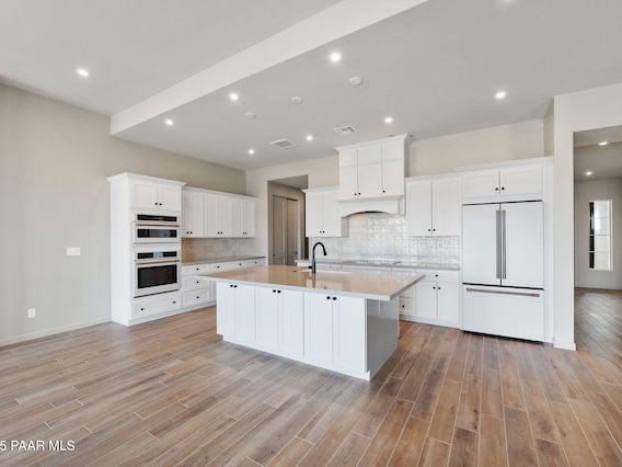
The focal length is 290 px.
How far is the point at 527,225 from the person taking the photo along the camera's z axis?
352 centimetres

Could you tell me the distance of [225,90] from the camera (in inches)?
125

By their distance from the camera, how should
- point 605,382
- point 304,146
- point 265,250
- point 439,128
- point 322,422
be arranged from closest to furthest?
point 322,422, point 605,382, point 439,128, point 304,146, point 265,250

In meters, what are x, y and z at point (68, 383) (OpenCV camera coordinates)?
(-2.17, 1.34, 2.66)

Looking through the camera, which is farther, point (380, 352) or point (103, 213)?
point (103, 213)

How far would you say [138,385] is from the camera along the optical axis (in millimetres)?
2597

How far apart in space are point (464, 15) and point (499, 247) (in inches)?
106

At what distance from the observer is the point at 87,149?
433 cm

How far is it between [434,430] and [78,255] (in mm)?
4838

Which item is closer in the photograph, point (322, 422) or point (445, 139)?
point (322, 422)

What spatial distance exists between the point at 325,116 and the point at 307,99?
1.84 ft

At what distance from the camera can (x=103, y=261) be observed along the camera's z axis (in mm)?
4483

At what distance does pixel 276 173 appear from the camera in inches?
259

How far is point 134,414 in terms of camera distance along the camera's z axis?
7.12 feet

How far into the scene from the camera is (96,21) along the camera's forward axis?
2.54 m

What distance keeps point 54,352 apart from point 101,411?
1752 mm

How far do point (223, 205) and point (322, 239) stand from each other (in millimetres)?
2138

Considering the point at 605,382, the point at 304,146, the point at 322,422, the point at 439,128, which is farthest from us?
the point at 304,146

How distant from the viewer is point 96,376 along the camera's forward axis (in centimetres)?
277

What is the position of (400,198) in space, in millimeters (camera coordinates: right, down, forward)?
(1452, -562, 4686)

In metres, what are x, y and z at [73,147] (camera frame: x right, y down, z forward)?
(-3.36, -1.22, 4.21)

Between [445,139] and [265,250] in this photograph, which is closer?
[445,139]

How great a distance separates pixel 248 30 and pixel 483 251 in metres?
3.70
